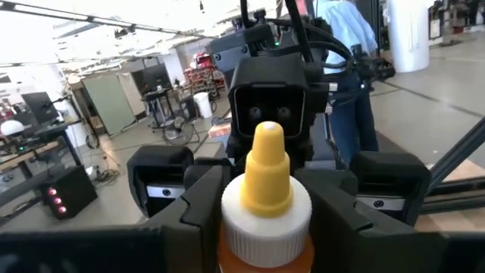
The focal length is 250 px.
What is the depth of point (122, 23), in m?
4.728
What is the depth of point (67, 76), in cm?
496.0
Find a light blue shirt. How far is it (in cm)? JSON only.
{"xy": [339, 12], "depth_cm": 149.8}
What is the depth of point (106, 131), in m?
5.423
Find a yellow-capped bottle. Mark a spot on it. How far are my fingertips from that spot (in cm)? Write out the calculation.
Where the fingertips would meet: pixel (266, 181), depth ~ 11.0 cm
Yellow-capped bottle: pixel (265, 241), depth ~ 6.7 cm
Forward = object depth - fingertip depth = 6.7 - 11.0 = -4.3 cm
Right of the fingertips ~ -0.4 cm
Down from the fingertips ~ 0.9 cm
Total distance = sqrt(forward**2 + right**2 + down**2) = sqrt((-4.3)**2 + (-0.4)**2 + 0.9**2) = 4.4 cm
